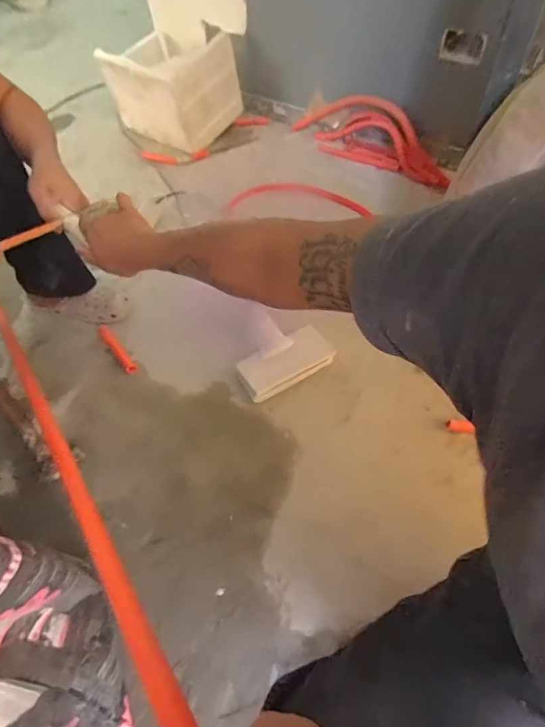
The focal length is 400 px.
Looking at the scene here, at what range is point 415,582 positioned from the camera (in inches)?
26.24

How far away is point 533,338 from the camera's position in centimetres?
18.8

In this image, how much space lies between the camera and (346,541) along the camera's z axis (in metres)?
0.718

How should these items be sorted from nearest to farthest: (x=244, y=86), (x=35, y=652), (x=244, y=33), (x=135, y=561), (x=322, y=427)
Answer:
(x=35, y=652) → (x=135, y=561) → (x=322, y=427) → (x=244, y=33) → (x=244, y=86)

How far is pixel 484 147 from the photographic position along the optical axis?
83.1 cm

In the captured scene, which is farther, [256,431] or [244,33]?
[244,33]

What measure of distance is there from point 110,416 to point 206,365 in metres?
0.241

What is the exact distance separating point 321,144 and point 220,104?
1.123ft

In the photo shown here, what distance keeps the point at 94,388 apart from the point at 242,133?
38.91 inches

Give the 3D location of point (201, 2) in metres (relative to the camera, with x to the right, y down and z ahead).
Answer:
(-0.205, -1.047, 1.265)

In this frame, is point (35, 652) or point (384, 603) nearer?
point (35, 652)

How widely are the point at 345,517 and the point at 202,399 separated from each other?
15.61 inches

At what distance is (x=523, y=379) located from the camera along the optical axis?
197mm

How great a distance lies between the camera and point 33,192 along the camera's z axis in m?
0.627

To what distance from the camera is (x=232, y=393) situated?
0.900m

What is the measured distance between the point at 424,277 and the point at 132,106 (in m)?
1.409

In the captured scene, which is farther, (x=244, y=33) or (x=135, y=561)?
(x=244, y=33)

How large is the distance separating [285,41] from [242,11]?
5.38 inches

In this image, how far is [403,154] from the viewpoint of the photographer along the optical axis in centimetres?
125.2

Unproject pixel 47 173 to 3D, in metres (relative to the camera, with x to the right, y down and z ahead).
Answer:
(-0.336, -0.279, 0.637)

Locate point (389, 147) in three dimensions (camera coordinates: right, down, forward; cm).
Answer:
(36.4, -65.6, 127.5)

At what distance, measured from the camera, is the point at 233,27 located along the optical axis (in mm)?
1298

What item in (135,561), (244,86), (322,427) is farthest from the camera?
(244,86)
